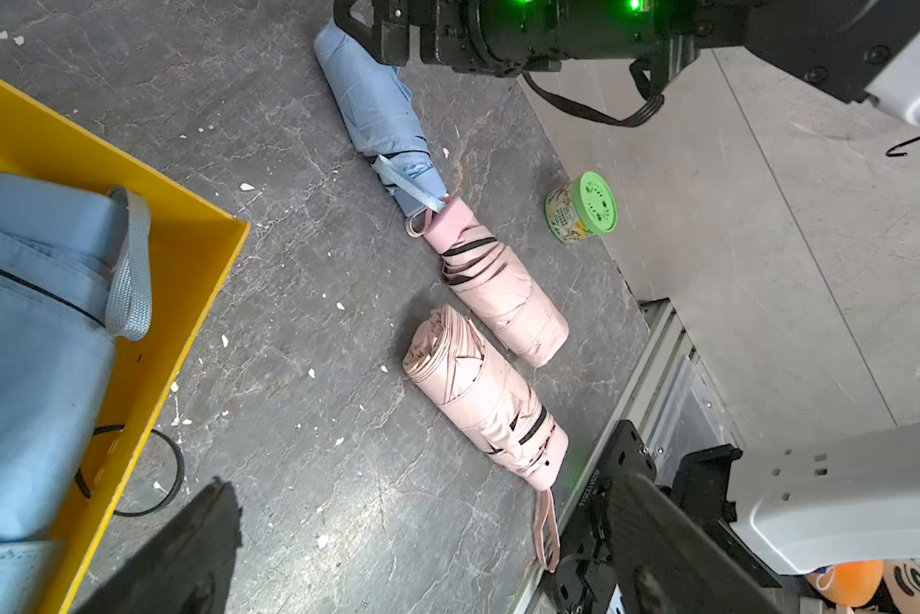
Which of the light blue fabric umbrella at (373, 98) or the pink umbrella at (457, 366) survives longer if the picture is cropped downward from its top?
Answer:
The pink umbrella.
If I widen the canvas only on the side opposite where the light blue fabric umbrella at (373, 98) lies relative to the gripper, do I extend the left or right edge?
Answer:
Right.
